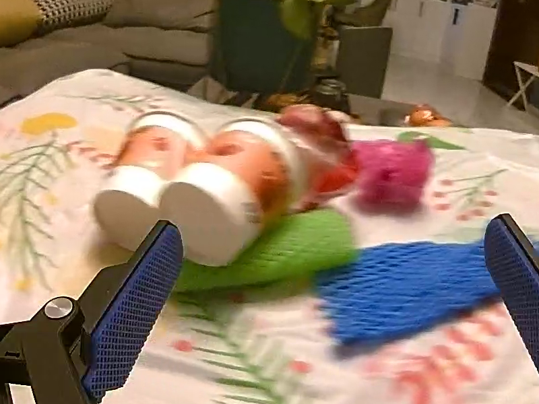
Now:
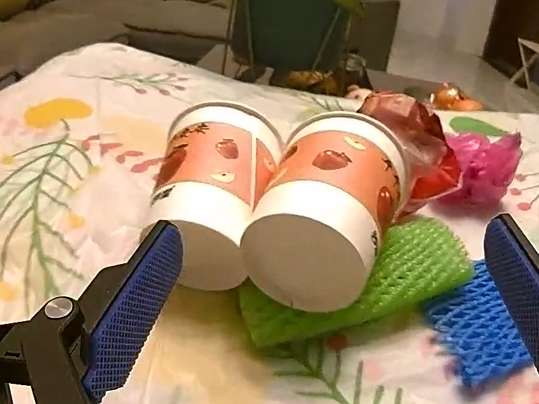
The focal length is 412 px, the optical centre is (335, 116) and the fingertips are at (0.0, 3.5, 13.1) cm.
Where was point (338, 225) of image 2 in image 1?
[219, 195]
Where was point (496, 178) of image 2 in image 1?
[408, 179]
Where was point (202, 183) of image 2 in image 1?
[137, 167]
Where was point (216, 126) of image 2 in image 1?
[155, 128]
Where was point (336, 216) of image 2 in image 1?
[220, 189]
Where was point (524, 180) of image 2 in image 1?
[451, 185]
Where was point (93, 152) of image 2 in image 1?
[73, 153]
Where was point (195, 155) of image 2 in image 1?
[135, 148]
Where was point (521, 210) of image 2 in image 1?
[440, 209]
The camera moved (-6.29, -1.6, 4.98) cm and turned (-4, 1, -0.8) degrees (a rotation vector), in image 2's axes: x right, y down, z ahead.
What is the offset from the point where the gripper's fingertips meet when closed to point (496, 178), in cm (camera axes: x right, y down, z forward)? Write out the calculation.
In image 1: (408, 179)
Lens distortion: too large to triangulate
Depth by eye ≈ 27.9 cm
Right of the camera ≈ 11.7 cm
Down from the camera ≈ 4.5 cm
From the fingertips = (right, down, depth) − fingertips = (11.7, 4.5, 27.9) − (0.0, 3.5, 13.1) = (11.7, 1.0, 14.8) cm
Is that point where the fingertips would close? no
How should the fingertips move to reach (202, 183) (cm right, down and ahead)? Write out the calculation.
In image 1: (137, 167)
Lens distortion: too large to triangulate
Depth by eye ≈ 17.0 cm
Right of the camera ≈ -5.8 cm
Down from the camera ≈ 2.9 cm
From the fingertips = (right, down, depth) − fingertips = (-5.8, 2.9, 17.0) − (0.0, 3.5, 13.1) = (-5.8, -0.6, 3.9) cm
Is that point where the fingertips would close? no
